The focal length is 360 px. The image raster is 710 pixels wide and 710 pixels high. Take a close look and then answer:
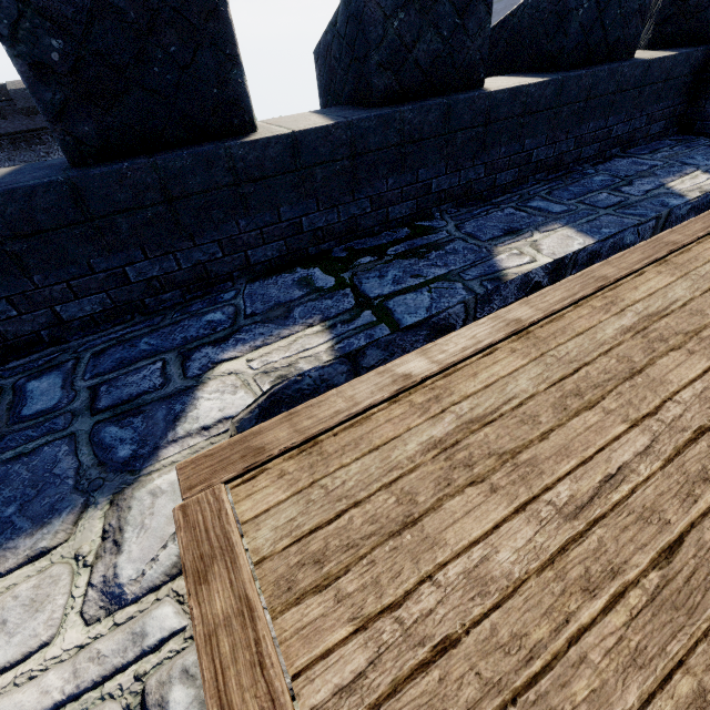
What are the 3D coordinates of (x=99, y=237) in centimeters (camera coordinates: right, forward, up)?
(-181, 252, 83)

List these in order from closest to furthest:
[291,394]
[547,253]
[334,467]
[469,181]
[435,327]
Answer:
1. [334,467]
2. [291,394]
3. [435,327]
4. [547,253]
5. [469,181]

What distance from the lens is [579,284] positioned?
254cm

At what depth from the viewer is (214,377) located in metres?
2.21

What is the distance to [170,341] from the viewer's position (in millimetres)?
2562

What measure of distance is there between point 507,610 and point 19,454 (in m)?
2.44

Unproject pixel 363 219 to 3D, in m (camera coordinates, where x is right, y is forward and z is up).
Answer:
(0.08, 3.51, 1.34)

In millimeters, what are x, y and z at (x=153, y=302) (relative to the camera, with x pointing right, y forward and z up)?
(-1668, 2941, 437)

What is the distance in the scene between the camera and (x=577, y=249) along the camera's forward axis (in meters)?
3.01

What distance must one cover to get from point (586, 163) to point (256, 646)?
239 inches

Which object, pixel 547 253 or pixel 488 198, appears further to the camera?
pixel 488 198

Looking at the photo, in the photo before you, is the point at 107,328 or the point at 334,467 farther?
the point at 107,328

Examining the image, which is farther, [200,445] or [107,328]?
[107,328]

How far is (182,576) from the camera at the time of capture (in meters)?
1.37

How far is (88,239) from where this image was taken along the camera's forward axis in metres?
2.49

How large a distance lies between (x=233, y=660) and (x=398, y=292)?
2.31m

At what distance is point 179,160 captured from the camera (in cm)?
251

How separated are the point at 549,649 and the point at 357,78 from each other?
13.7 feet

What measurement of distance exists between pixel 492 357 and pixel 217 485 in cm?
163

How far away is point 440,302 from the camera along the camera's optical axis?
260cm

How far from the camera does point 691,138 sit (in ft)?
17.0

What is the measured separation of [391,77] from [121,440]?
11.8 feet

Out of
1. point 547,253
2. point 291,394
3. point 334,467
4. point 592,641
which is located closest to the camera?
point 592,641
